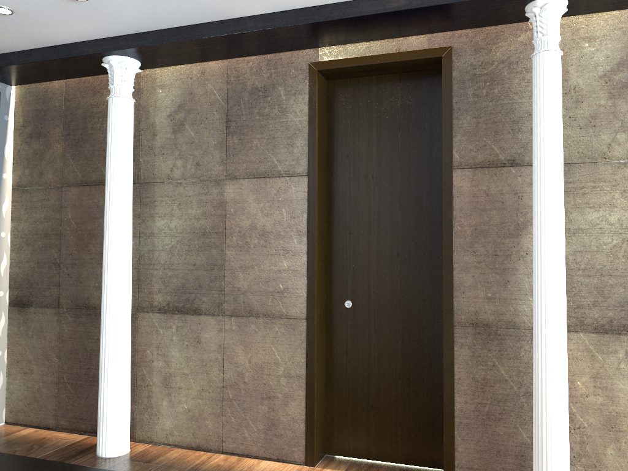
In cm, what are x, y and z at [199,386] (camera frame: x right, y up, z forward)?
(-85, -112, 402)

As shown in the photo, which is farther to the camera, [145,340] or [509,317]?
[145,340]

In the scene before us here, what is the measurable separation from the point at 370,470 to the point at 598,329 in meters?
1.72

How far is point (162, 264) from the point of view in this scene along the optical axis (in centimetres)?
417

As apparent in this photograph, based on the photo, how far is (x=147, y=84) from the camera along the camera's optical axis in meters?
4.29

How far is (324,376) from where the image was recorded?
3.94m

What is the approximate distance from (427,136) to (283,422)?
2238 millimetres

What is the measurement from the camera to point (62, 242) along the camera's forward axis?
449 centimetres

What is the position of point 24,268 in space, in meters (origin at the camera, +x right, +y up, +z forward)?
(-2.45, -0.28, 4.61)

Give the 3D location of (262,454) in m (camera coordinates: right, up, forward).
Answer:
(-0.36, -1.55, 3.84)

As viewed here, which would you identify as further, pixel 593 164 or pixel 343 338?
pixel 343 338

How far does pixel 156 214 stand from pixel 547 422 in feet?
9.94

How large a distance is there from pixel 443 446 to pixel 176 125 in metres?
2.97

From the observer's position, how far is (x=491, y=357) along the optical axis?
3374mm

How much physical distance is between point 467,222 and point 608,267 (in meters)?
0.84

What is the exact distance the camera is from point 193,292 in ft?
13.4

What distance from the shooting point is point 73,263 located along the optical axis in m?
4.45

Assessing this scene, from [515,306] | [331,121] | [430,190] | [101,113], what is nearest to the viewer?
[515,306]

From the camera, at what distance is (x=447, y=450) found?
3.43 metres

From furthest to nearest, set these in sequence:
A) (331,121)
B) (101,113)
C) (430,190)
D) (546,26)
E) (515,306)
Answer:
(101,113), (331,121), (430,190), (515,306), (546,26)

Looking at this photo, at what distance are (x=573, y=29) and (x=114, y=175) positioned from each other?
3.21 meters

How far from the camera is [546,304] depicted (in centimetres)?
300

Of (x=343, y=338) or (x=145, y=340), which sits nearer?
(x=343, y=338)
